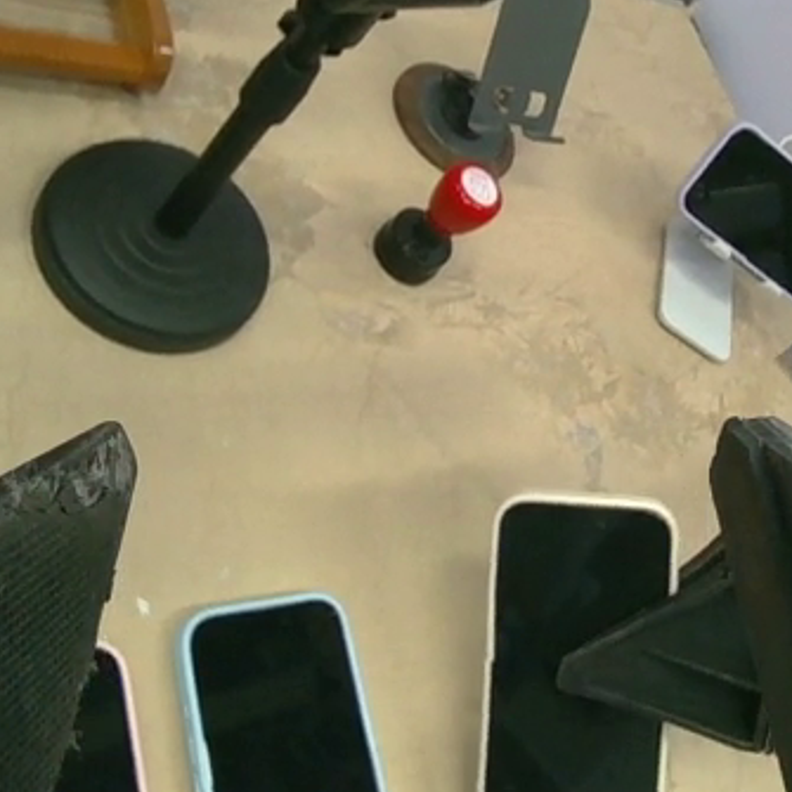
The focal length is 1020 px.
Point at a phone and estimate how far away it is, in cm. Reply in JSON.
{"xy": [277, 715], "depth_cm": 39.9}
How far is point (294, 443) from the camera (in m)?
0.479
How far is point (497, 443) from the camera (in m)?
0.558
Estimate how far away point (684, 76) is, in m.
0.914
